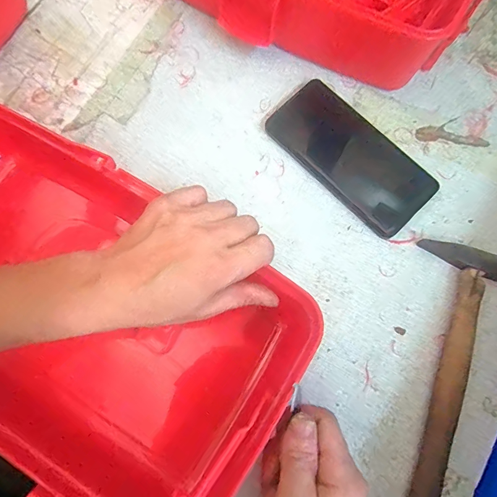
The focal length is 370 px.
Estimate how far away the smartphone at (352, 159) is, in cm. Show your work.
Edge pixels: (288, 98), (415, 214)
True size across the view ≈ 16.9 cm
Size in pixels = √((415 - 288)² + (214 - 98)²) = 172 px
Distance from the camera = focal length · true size / size in pixels = 370 · 16.9 / 172 = 36.4 cm
